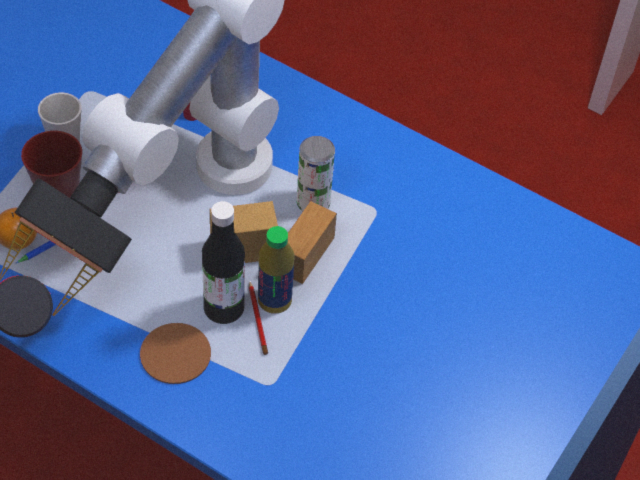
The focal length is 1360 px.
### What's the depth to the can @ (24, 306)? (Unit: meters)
Approx. 1.86 metres

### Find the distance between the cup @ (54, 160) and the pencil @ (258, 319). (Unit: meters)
Approx. 0.42 metres

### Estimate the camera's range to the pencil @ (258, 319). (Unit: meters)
Approx. 1.99 metres

